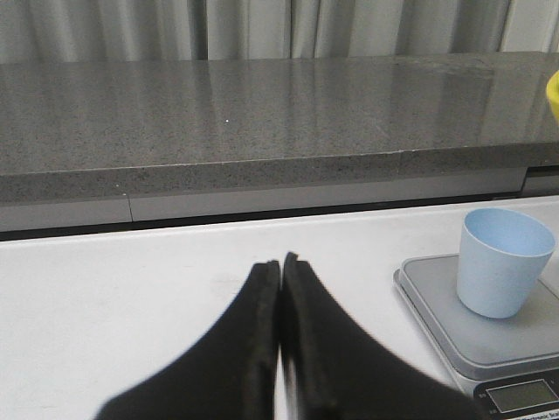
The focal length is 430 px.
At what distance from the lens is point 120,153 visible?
58.1cm

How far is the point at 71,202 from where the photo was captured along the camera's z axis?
56.0 cm

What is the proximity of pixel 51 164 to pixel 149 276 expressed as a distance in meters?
0.198

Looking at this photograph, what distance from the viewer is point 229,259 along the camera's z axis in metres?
0.533

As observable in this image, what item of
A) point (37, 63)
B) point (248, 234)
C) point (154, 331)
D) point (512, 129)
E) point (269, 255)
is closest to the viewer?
point (154, 331)

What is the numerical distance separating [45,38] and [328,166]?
83.7 centimetres

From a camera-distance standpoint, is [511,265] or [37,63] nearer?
[511,265]

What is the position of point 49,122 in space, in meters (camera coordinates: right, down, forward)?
(-0.364, -0.108, 0.681)

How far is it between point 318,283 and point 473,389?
32.7 centimetres

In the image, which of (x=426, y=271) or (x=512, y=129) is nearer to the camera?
(x=426, y=271)

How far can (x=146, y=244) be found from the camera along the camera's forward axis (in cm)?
55.9

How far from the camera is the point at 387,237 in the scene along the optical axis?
0.577 metres

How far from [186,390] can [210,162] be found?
0.507m

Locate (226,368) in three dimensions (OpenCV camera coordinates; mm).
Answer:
(-8, 28, 67)

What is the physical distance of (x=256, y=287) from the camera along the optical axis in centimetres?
10.4

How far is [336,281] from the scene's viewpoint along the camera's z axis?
1.640 ft

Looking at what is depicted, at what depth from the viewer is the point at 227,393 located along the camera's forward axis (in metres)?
0.061

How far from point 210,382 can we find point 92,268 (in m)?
0.507

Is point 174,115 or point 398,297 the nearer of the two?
point 398,297

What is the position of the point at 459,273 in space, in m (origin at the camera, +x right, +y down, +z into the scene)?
(0.169, 0.078, 0.405)

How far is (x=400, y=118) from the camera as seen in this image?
0.710 meters

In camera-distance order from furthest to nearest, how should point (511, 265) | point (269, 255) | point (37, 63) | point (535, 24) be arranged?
point (535, 24) > point (37, 63) > point (269, 255) > point (511, 265)

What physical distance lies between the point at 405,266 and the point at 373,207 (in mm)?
188
